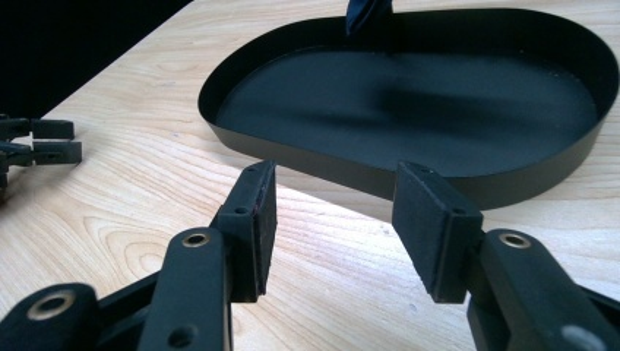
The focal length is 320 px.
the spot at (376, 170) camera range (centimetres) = 16.7
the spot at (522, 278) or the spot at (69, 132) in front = spot at (522, 278)
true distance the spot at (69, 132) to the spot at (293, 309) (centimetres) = 38.9
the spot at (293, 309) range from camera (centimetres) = 16.3
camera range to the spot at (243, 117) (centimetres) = 29.1
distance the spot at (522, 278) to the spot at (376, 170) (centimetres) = 11.2
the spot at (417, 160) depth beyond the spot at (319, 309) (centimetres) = 3.5
